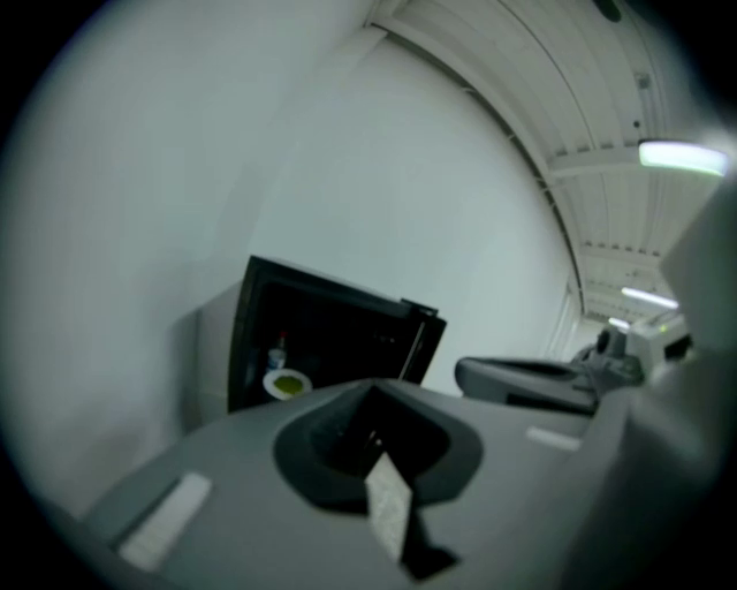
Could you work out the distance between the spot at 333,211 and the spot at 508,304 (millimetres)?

1540

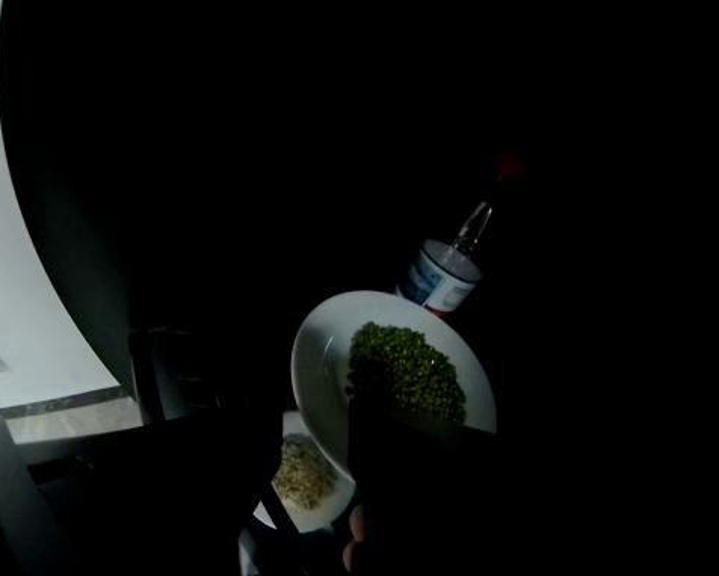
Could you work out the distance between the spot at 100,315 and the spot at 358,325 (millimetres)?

170

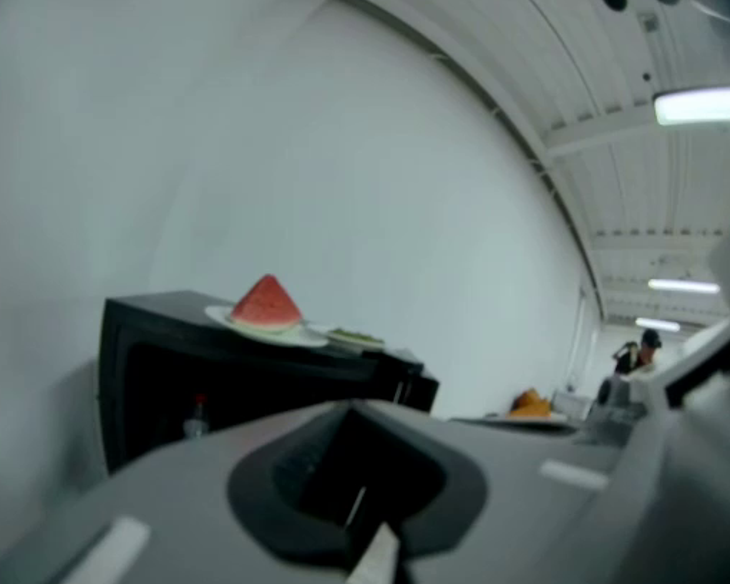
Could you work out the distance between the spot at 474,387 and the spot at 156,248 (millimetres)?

1549

